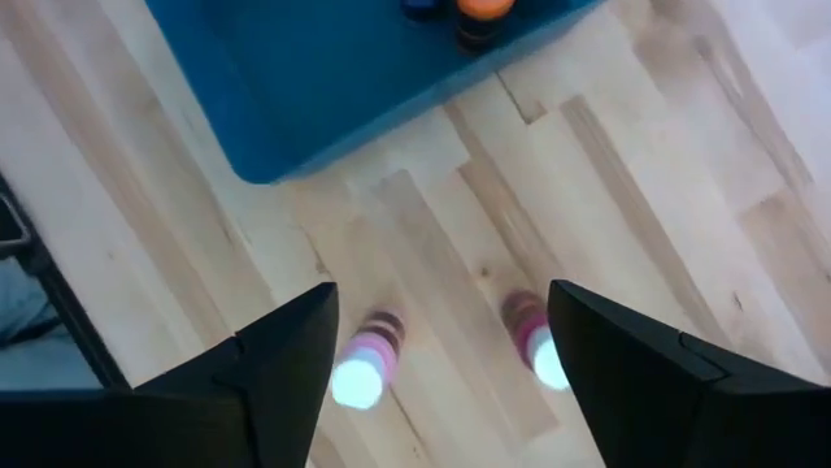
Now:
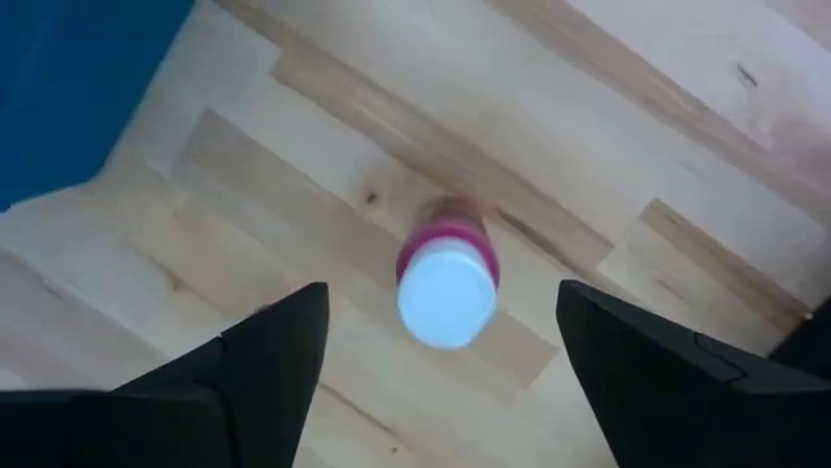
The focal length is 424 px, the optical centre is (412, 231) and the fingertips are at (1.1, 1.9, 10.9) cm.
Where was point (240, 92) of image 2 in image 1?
[431, 170]
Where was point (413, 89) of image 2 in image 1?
[541, 218]
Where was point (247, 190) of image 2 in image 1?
[404, 230]
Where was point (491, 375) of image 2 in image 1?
[509, 424]
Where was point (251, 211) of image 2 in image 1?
[401, 244]
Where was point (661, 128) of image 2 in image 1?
[678, 309]
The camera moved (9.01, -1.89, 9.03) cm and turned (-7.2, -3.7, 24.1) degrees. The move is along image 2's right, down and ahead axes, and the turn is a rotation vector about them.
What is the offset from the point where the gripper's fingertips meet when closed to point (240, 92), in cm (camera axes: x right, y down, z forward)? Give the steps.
Match in image 1: (431, 170)
Lens distortion: small
Corrected for the turn = (431, 170) rotated by (7.2, 3.7, -24.1) degrees = (420, 107)
Disparity in x = 420 − 240 = 180 px
Pixels from centre = 420 − 412 = 8 px
Depth = (focal length × move right − pixels from centre × move ahead) ÷ disparity = (424 × 9.01 − 8 × 9.03) ÷ 180 = (3820.24 − 72.24) ÷ 180 = 3748 ÷ 180 = 20.8 cm
Right of the camera = (x − centre x) × depth ÷ focal length = (240 − 412) × 20.8 ÷ 424 = -8.4 cm
Down from the camera = (y − centre y) × depth ÷ focal length = (92 − 231) × 20.8 ÷ 424 = -6.8 cm
From the fingertips = (right, down, depth) − fingertips = (-8.4, -6.8, 20.8) − (1.1, 1.9, 10.9) = (-9.5, -8.7, 9.9) cm
Is that point where the fingertips would close? no
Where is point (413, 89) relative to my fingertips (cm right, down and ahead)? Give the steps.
Match in image 1: (541, 218)
Lens distortion: small
Corrected for the turn = (541, 218) rotated by (7.2, 3.7, -24.1) degrees = (545, 105)
Disparity in x = 545 − 413 = 132 px
Pixels from centre = 545 − 412 = 133 px
Depth = (focal length × move right − pixels from centre × move ahead) ÷ disparity = (424 × 9.01 − 133 × 9.03) ÷ 132 = (3820.24 − 1200.99) ÷ 132 = 2619.25 ÷ 132 = 19.8 cm
Right of the camera = (x − centre x) × depth ÷ focal length = (413 − 412) × 19.8 ÷ 424 = 0.0 cm
Down from the camera = (y − centre y) × depth ÷ focal length = (89 − 231) × 19.8 ÷ 424 = -6.6 cm
From the fingertips = (right, down, depth) − fingertips = (0.0, -6.6, 19.8) − (1.1, 1.9, 10.9) = (-1.1, -8.5, 8.9) cm
Is that point where the fingertips would close? no
